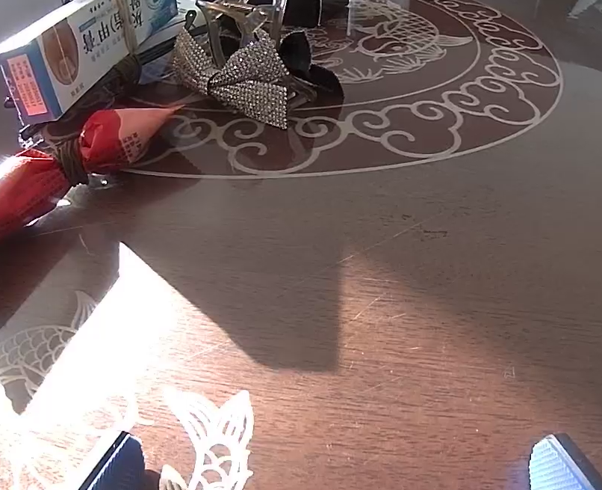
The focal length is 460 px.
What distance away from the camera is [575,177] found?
0.591ft

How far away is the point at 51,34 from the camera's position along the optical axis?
164 mm

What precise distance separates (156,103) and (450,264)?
175mm

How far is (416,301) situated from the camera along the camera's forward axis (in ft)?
0.46

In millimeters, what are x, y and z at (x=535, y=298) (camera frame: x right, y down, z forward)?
(78, 16, 139)

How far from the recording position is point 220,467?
0.11m

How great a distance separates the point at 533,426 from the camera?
0.11 meters

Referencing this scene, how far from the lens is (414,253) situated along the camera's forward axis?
154mm

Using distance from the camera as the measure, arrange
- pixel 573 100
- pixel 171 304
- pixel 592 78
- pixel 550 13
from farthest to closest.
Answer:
pixel 550 13 > pixel 592 78 > pixel 573 100 > pixel 171 304

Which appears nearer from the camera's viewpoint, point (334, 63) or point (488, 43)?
point (334, 63)

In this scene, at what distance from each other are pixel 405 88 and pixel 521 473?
0.632 feet

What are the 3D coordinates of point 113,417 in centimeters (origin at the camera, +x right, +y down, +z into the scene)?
(-5.6, 4.8, 11.9)

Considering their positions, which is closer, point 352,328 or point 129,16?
point 352,328

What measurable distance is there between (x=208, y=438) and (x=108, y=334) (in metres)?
0.05

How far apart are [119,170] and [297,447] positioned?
0.478ft

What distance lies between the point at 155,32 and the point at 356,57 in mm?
123

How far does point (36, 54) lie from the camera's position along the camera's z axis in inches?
6.28

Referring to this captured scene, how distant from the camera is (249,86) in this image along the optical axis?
0.20 metres

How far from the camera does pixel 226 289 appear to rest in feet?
0.48

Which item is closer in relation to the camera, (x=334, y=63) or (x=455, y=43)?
(x=334, y=63)

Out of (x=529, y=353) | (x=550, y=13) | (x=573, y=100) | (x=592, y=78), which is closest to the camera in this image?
(x=529, y=353)

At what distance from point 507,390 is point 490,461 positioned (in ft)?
0.07

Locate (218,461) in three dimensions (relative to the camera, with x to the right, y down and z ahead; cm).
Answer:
(-2.3, 5.6, 11.0)
